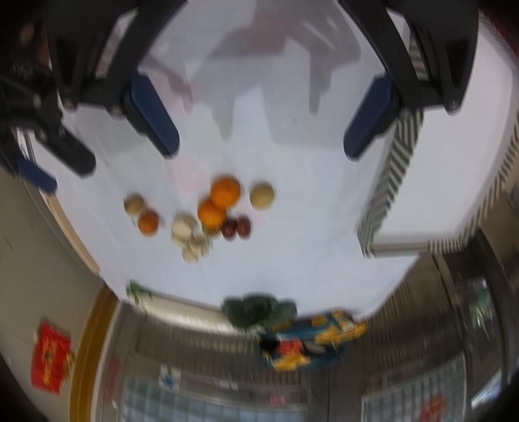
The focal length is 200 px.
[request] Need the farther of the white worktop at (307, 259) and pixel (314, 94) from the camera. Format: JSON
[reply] {"estimate": "white worktop at (307, 259)"}
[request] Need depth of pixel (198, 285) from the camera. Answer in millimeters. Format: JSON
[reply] {"estimate_mm": 389}
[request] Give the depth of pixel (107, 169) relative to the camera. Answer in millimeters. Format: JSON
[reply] {"estimate_mm": 208}
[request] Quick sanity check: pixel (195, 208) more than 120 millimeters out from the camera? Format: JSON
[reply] {"estimate": true}
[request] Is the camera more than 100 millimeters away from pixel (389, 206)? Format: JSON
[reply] {"estimate": true}
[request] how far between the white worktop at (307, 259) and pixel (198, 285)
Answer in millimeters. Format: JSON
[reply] {"estimate_mm": 240}
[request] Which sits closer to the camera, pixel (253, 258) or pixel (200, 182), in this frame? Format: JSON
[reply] {"estimate": "pixel (200, 182)"}
